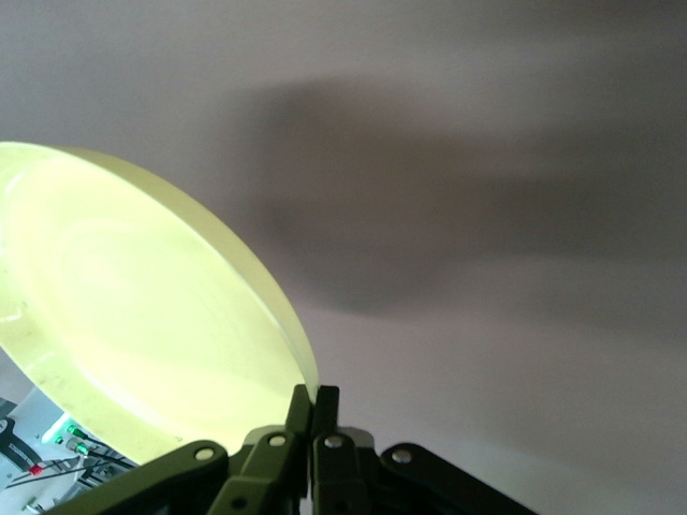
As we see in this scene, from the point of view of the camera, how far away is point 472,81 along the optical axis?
22.2 centimetres

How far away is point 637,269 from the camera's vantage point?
242 millimetres

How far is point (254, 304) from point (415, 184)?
16.0cm

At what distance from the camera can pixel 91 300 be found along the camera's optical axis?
0.184 metres

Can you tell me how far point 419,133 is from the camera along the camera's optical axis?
0.826 ft

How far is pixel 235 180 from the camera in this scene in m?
0.338

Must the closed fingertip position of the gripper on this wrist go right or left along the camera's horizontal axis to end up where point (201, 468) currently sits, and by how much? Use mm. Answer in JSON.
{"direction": "left", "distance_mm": 26}

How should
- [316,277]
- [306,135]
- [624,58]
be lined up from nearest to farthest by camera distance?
[624,58]
[306,135]
[316,277]

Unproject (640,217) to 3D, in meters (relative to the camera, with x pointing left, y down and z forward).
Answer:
(-0.161, -0.023, 0.225)

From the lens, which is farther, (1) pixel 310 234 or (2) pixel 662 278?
(1) pixel 310 234

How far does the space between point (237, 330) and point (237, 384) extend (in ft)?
0.108

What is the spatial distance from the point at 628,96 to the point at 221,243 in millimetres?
201

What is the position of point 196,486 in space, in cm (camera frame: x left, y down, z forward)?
(3.7, 5.6, 10.2)

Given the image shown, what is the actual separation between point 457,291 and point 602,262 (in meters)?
0.095

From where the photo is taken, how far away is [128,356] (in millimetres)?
196

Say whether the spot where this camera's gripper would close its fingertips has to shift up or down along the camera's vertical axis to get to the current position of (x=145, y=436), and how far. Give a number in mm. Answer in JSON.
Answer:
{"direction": "down", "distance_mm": 31}

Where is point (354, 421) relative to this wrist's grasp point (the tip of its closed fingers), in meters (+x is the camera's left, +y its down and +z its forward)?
(-0.021, 0.128, 0.315)

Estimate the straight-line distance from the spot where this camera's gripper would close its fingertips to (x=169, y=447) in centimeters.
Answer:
10.1

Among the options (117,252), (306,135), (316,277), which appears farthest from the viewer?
(316,277)

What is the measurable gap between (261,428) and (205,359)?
6.4cm

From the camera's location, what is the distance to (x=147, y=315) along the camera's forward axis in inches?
6.89

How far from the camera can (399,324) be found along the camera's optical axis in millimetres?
354

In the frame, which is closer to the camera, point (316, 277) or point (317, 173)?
point (317, 173)

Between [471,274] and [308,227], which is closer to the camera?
[471,274]

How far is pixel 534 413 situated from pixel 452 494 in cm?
29.6

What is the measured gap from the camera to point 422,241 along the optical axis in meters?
0.296

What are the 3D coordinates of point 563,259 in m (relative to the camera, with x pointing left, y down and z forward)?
(-0.135, 0.000, 0.258)
